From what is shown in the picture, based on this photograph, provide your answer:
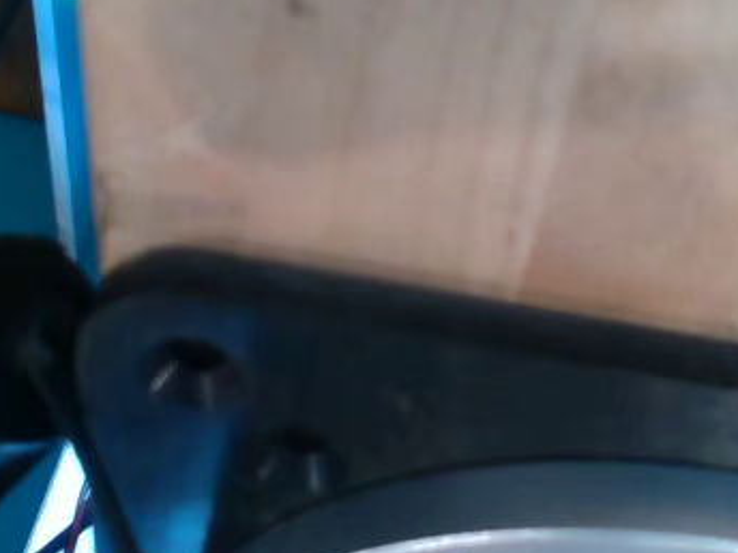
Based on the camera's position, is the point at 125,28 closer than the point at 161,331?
Yes

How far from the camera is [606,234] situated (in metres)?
0.12

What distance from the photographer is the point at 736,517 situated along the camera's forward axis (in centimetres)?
12.9

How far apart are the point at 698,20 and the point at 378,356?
0.05 m

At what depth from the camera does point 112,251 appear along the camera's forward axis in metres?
0.14

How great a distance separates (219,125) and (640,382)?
1.93 inches

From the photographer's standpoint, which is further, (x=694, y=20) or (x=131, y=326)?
(x=131, y=326)

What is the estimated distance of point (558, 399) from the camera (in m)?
0.14

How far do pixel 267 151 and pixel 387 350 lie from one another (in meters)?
0.03

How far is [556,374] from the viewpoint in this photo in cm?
13.2

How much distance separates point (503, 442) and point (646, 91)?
0.142 feet

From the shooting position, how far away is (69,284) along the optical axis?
0.510ft

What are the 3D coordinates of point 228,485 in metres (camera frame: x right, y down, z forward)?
(-0.017, 0.025, 0.154)

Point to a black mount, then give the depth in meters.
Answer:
[541, 384], 0.134 meters

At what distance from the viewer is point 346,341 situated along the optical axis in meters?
0.13

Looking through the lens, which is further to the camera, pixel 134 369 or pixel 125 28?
pixel 134 369

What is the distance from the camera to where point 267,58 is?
0.380 ft

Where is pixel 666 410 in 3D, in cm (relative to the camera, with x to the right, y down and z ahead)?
(3.0, 1.4, 13.3)
